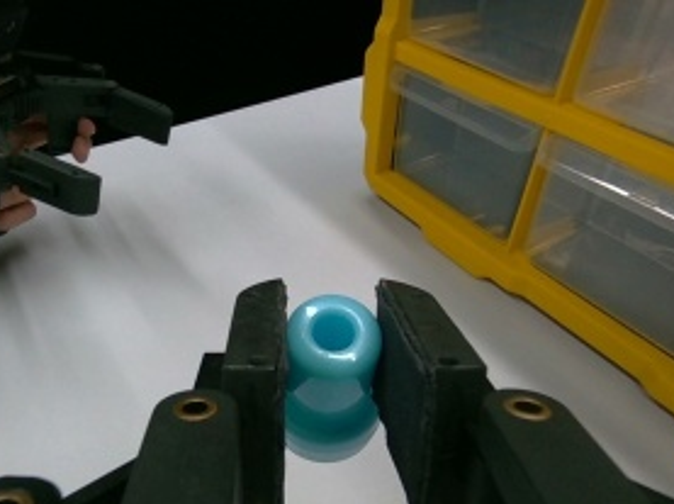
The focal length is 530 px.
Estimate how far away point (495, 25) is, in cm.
28.0
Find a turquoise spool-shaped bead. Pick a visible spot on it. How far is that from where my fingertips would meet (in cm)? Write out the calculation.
Where the fingertips would meet: pixel (327, 323), depth ≈ 11.2 cm
Turquoise spool-shaped bead: pixel (332, 325), depth ≈ 10.1 cm
Ahead = object depth - fingertip depth = 10.1 - 11.2 = -1.1 cm
Right of the fingertips ≈ 0.0 cm
Down from the fingertips ≈ 0.0 cm
Total distance = sqrt(ahead^2 + right^2 + down^2) = sqrt((-1.1)^2 + 0.0^2 + 0.0^2) = 1.1 cm
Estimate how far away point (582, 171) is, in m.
0.26
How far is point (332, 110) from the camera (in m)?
0.55
